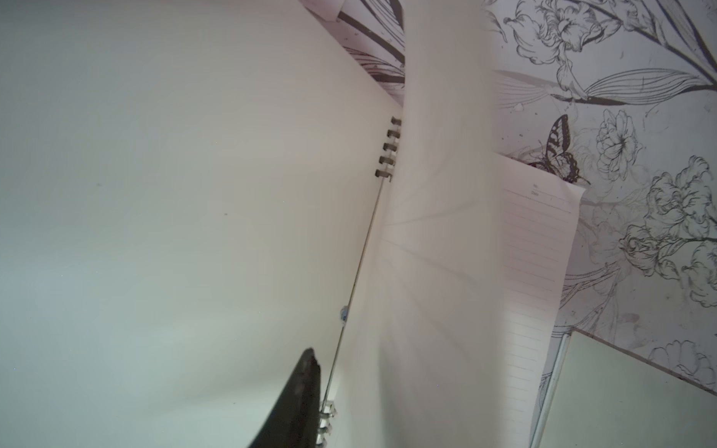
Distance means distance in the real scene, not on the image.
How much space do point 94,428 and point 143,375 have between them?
0.123 feet

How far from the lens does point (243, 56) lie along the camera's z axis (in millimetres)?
177

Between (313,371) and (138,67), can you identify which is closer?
(313,371)

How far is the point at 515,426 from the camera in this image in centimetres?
23.4

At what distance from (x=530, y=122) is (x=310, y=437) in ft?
0.88

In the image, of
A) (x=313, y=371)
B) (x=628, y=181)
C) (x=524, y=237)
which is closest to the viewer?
(x=313, y=371)

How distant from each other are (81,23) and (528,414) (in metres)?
0.43

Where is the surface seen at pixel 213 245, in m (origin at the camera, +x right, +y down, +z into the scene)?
(-0.098, 0.013, 0.171)

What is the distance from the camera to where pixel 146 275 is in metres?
0.16

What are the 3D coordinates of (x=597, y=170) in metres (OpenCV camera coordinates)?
(0.225, -0.048, 0.251)

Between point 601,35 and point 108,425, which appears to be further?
point 601,35

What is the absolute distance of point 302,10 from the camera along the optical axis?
18.5 cm

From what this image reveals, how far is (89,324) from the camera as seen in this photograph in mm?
154

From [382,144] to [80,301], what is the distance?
0.22 meters

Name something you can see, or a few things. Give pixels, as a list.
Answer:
- thin lined page (438, 270)

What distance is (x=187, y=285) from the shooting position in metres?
0.17

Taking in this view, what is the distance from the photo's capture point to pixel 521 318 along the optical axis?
235mm

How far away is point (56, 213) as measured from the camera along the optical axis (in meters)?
0.15
